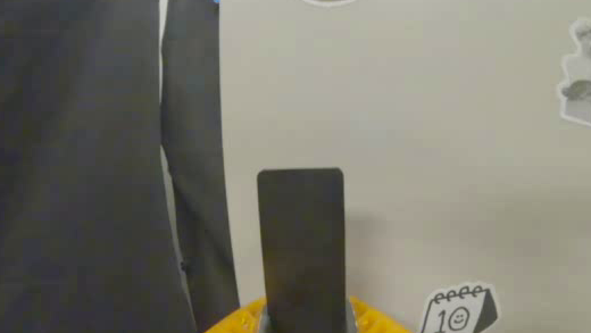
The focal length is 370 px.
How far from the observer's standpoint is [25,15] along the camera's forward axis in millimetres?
666

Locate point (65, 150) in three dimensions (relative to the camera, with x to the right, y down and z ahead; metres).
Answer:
(-0.592, -0.044, 0.806)

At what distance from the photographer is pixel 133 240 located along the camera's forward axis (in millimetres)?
946

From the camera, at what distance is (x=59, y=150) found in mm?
794

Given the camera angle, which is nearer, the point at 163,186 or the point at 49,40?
the point at 49,40

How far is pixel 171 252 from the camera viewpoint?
1030 mm

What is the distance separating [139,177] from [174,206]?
0.157 m

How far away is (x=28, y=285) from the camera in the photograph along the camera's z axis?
2.317 ft

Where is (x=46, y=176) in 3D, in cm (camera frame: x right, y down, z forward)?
(-62.9, 3.2, 76.5)

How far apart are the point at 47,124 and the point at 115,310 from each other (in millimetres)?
611

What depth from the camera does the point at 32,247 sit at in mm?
727

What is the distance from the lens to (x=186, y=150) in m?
1.023

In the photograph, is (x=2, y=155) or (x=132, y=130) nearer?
(x=2, y=155)

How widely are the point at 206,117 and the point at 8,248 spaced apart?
69.1cm

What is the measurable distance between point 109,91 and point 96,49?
147 millimetres

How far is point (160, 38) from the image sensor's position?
107.7cm
